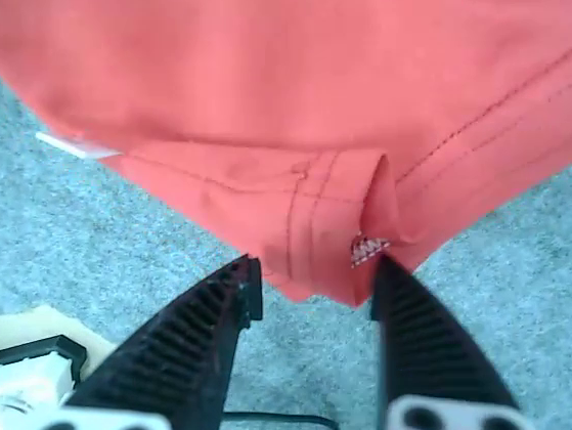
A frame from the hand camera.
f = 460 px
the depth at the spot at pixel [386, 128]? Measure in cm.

15.2 centimetres

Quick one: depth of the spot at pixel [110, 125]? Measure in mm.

158 millimetres

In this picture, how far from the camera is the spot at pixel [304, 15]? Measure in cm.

14.4 centimetres

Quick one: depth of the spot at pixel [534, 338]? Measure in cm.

19.9 centimetres

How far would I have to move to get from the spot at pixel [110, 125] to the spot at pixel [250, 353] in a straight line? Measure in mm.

118 millimetres

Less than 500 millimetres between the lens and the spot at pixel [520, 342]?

yes

